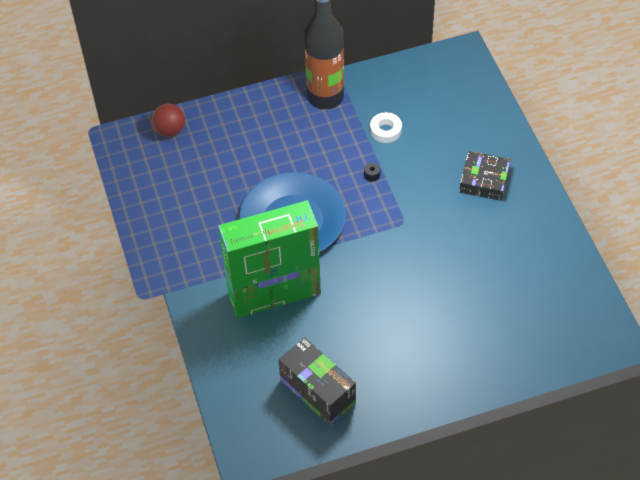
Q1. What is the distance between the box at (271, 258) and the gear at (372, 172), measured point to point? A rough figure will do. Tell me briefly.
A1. Around 0.4m.

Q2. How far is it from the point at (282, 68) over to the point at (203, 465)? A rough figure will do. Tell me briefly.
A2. approx 0.9m

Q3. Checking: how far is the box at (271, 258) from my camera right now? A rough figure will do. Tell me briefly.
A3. Estimated at 2.3m.

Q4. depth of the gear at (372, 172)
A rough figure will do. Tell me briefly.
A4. Close to 2.6m.

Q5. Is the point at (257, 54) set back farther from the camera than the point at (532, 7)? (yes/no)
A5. No.

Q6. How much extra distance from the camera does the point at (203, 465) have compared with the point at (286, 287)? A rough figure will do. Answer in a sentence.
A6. Depth difference is 0.7m.

